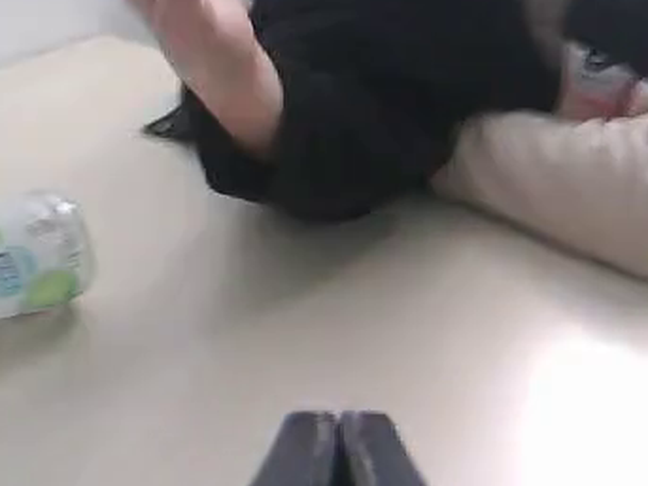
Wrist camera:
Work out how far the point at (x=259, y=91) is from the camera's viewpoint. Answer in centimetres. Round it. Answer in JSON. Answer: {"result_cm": 52}
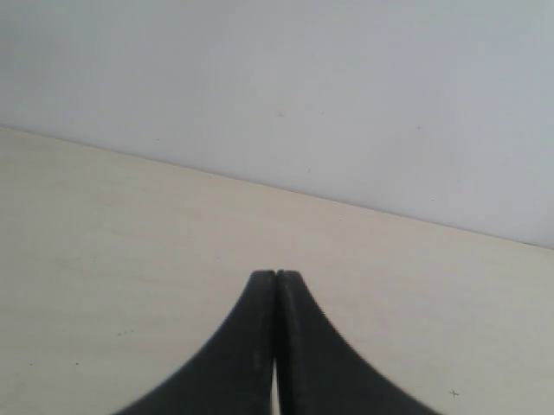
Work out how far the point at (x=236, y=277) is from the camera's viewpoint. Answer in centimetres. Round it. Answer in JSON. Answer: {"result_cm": 48}
